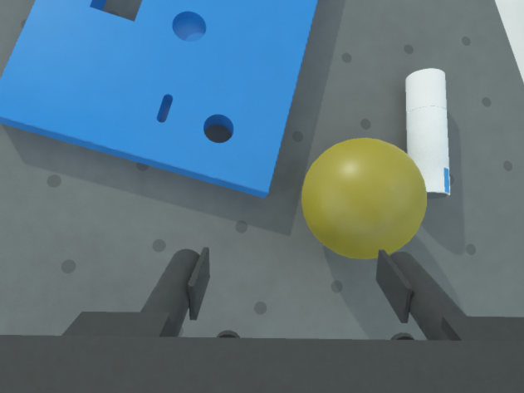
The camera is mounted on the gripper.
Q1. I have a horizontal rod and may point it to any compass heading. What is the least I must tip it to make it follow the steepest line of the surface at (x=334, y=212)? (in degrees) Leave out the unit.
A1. 50

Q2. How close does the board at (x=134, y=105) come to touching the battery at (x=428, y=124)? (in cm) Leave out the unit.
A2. 6

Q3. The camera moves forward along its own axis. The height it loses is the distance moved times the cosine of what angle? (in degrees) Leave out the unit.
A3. 14

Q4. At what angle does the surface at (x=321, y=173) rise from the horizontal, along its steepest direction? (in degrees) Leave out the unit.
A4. 64

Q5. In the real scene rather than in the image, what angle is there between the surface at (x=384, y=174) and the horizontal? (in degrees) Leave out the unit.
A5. 10

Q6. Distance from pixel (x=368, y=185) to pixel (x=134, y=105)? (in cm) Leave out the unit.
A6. 12

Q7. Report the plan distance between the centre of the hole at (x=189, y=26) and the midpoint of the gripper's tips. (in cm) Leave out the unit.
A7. 13

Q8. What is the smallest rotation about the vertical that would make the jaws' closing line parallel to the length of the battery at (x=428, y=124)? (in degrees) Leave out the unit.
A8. 88

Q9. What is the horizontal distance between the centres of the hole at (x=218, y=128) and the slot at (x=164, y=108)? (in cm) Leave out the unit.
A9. 3

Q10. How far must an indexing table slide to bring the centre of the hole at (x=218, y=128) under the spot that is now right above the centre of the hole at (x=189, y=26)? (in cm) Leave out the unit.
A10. 6

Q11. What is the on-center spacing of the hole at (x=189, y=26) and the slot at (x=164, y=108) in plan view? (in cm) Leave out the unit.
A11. 5

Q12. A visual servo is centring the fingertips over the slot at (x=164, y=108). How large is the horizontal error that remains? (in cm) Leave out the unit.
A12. 9

